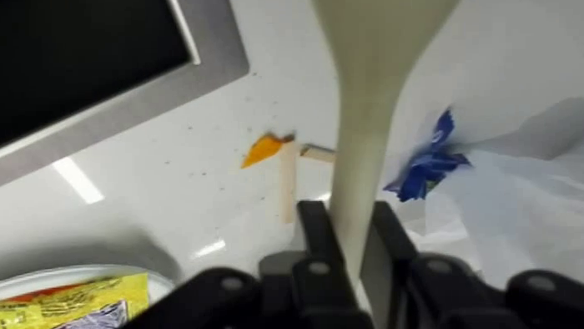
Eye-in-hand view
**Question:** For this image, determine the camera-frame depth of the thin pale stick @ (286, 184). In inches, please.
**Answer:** About 12.1 in

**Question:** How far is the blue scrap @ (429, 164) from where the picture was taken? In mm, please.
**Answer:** About 337 mm

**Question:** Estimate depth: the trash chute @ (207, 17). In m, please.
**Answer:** About 0.201 m

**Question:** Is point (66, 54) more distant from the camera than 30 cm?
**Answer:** No

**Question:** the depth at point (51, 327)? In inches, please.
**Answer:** About 11.5 in

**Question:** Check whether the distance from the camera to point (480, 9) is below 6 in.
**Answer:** No

